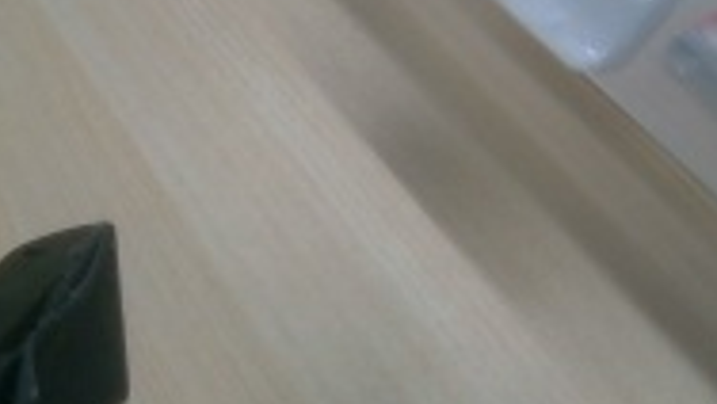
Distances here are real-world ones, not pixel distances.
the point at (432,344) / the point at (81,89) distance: 110 millimetres.
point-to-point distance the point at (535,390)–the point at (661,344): 30 millimetres.
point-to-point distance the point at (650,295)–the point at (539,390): 34 millimetres.
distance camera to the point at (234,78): 213 millimetres.
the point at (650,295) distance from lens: 183 millimetres.
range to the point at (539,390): 172 millimetres.
